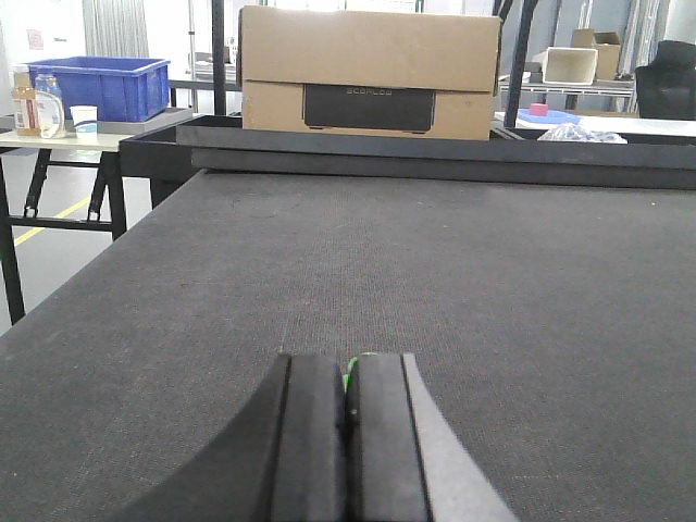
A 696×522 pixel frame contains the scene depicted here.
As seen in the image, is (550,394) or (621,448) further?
(550,394)

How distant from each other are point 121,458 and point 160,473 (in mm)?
28

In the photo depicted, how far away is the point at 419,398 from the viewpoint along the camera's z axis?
9.7 cm

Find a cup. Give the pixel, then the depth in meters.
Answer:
(85,122), 1.565 meters

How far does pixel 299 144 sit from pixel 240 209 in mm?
250

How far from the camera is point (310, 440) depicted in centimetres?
8.3

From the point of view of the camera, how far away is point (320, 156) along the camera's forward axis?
1.013m

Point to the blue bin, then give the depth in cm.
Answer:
(103, 88), 165.6 cm

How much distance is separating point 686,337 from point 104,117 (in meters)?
1.643

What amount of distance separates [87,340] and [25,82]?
1.401 m

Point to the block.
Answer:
(350,371)

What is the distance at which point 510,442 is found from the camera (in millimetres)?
336

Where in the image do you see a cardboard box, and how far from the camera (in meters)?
[370,71], 0.987 meters

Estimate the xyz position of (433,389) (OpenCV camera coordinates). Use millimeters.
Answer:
(70, 110, 385)

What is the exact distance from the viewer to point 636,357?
440 mm

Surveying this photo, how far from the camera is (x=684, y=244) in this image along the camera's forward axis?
2.374 feet

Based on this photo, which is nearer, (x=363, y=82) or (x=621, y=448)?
(x=621, y=448)

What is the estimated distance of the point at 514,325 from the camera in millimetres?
482

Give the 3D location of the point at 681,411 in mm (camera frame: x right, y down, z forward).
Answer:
(238, 121, 372)

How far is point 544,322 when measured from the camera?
0.491 m
